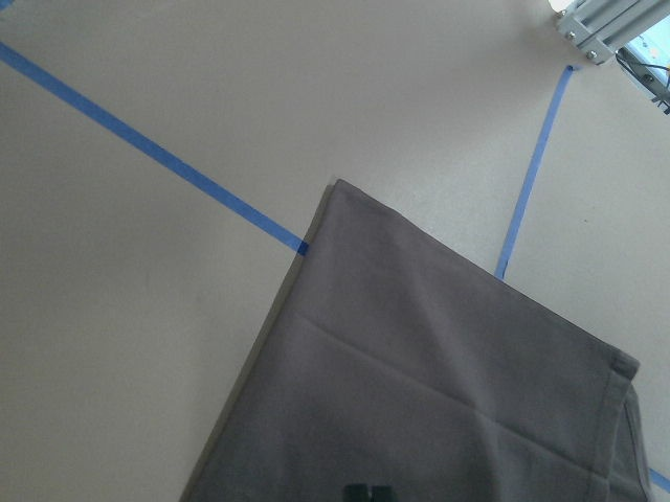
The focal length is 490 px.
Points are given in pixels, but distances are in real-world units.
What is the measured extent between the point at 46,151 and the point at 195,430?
0.191 meters

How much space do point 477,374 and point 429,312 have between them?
61 mm

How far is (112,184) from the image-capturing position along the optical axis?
0.999 feet

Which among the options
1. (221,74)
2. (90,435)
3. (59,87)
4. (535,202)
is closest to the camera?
(90,435)

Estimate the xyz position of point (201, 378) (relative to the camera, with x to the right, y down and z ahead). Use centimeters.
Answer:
(-8.1, 7.6, 29.6)

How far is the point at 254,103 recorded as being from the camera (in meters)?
0.359

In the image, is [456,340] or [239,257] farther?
[456,340]

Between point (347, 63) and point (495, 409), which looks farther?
point (347, 63)

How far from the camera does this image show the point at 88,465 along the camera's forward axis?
0.860ft

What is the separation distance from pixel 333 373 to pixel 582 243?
28.2cm

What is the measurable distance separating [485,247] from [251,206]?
19.9 cm

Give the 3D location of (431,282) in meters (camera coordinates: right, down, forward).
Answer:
(0.075, 0.023, 0.379)

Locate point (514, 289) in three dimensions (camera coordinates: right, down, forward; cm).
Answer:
(15.1, 3.0, 41.0)

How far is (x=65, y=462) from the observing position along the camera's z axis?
0.258 metres

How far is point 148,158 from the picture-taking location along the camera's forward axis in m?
0.317

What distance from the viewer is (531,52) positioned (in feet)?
1.641

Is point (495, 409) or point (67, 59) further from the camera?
point (495, 409)

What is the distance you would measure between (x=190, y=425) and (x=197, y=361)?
0.037 m

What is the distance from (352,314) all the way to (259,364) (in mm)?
75

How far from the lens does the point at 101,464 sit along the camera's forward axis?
265 millimetres

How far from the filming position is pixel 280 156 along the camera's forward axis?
35.6 centimetres

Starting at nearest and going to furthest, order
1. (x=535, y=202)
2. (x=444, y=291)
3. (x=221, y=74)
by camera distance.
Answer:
(x=221, y=74)
(x=444, y=291)
(x=535, y=202)

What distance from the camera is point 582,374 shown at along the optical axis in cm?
41.5
